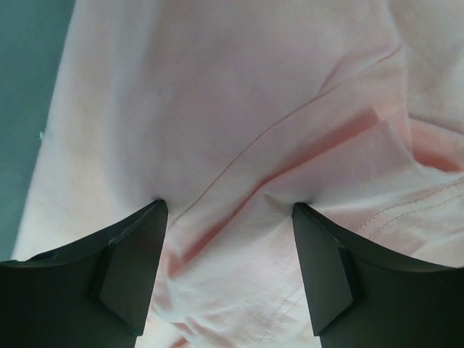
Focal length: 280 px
What is the distance between the camera and the cloth @ 234,112?
[a] 12.3 cm
[b] 6.5 cm
a
My fingers vs the cloth @ 234,112: how far apart, left to right, in centimeters?
Right: 0.3 cm
